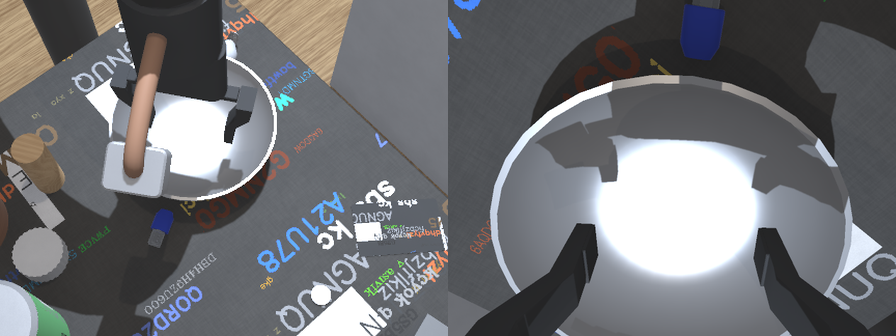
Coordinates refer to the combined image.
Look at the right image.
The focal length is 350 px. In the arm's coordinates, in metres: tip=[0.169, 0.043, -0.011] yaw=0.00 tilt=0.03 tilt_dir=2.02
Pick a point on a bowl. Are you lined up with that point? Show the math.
Bowl: pixel (670, 205)
Spot straight below the gripper: (679, 195)
Error right in the image ≈ -0.004 m
Error up in the image ≈ -0.007 m
Image right, in the arm's axes = (cos(yaw), sin(yaw)) = (cos(0.00), sin(0.00)) = (1.000, 0.000)
Image up, in the arm's axes = (-sin(yaw), cos(yaw)) = (0.000, 1.000)
Move = error right · image right + error up · image up = -0.004 · (1.000, 0.000) + (-0.007) · (0.000, 1.000) = (-0.004, -0.007) m
New position = tip + move = (0.169, 0.043) + (-0.004, -0.007) = (0.165, 0.036) m
Distance to move = √((-0.004)² + (-0.007)²) = 0.008 m
Lined up (within 0.02 m)? 0.008 < 0.02, so yes
